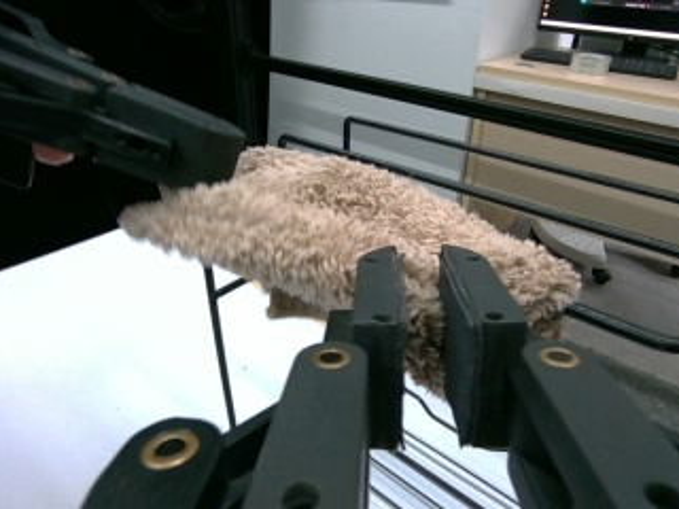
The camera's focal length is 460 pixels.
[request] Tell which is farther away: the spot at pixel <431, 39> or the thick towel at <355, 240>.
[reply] The spot at pixel <431, 39>.
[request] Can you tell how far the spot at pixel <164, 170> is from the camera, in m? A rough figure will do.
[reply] 0.15 m.
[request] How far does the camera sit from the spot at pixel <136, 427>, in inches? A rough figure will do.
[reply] 16 in.
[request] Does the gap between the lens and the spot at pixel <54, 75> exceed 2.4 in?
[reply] Yes.
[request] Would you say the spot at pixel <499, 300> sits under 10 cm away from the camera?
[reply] Yes.
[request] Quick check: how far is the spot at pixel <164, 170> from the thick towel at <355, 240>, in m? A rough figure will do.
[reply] 0.07 m.
